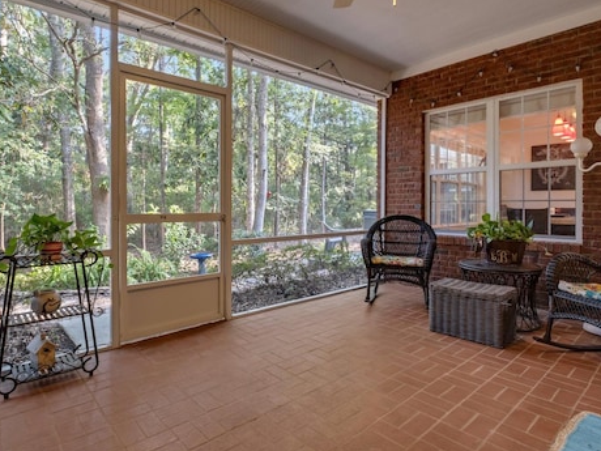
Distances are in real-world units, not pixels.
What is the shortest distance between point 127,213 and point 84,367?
115cm

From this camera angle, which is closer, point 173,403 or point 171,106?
point 173,403

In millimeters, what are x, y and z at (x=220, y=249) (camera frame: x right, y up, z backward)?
(-780, -222, -3603)

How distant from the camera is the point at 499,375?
249cm

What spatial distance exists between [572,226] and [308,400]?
3.44 meters

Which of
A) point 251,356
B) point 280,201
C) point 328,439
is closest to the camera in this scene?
point 328,439

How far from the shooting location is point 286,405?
2.11 m

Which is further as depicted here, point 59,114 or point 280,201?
point 280,201

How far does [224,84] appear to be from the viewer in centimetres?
352

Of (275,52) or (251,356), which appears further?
(275,52)

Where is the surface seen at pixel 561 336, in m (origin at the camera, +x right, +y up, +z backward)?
(2.19, -0.93, -3.22)

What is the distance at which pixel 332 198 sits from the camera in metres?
6.02

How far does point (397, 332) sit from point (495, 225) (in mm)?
1334

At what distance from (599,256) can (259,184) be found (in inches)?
158

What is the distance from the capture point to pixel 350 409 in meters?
2.07

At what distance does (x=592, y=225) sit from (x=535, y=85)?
5.19ft

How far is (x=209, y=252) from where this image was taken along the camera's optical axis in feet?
11.7

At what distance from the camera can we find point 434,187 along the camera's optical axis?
5.06 metres

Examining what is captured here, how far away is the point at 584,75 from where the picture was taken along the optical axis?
3699 millimetres

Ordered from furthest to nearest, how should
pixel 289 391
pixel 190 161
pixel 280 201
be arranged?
pixel 280 201 > pixel 190 161 > pixel 289 391

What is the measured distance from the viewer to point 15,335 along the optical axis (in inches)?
116

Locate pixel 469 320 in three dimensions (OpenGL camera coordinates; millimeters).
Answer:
(1376, -773, -3102)

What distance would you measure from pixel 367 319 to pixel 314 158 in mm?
3384
